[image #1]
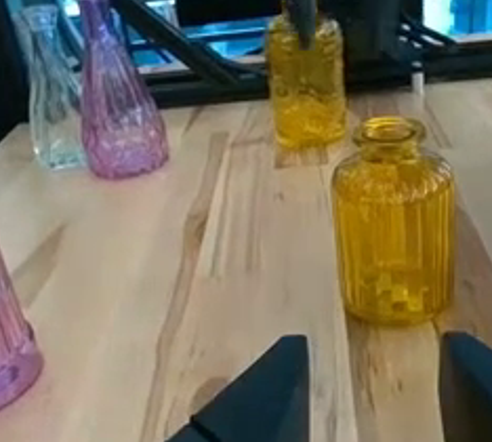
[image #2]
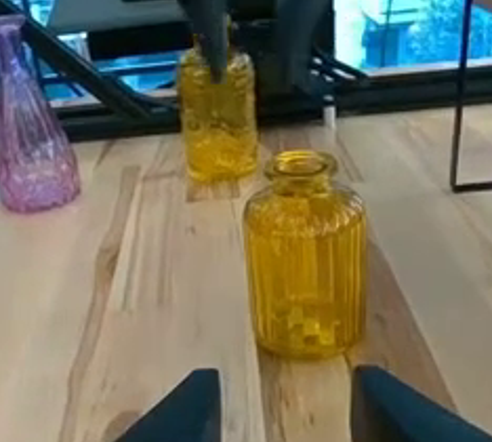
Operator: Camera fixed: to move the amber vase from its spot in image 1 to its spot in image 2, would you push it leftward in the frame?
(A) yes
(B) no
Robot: A
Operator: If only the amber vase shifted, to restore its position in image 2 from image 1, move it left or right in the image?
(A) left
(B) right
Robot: A
